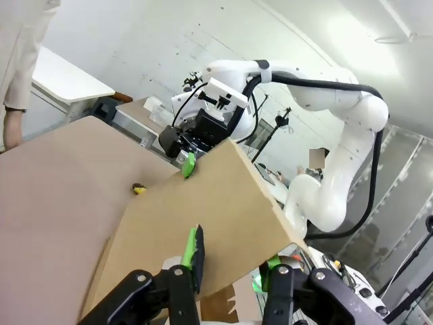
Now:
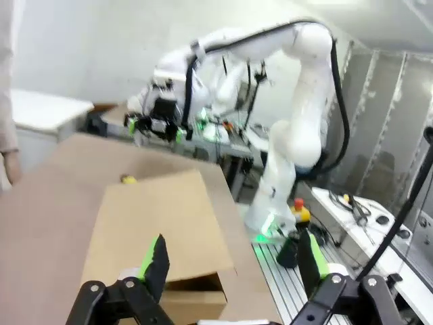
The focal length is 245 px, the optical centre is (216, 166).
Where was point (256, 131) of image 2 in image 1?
[259, 170]
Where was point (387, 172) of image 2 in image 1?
[369, 243]
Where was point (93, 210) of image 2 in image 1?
[97, 215]
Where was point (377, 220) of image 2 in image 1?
[360, 292]
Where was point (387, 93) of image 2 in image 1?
[394, 171]
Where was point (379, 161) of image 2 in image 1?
[365, 231]
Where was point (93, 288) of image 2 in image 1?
on the gripper
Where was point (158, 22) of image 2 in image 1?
[199, 32]
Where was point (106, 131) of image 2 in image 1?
[112, 119]
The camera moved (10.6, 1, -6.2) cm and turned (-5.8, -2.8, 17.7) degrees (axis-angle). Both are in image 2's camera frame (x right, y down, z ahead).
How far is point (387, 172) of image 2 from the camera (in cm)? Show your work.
In image 1: (369, 243)
Lens distortion: too large to triangulate
Estimated depth ≈ 243.8 cm
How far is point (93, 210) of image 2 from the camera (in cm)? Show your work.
In image 1: (97, 215)
Lens distortion: too large to triangulate
Estimated depth ≈ 48.6 cm
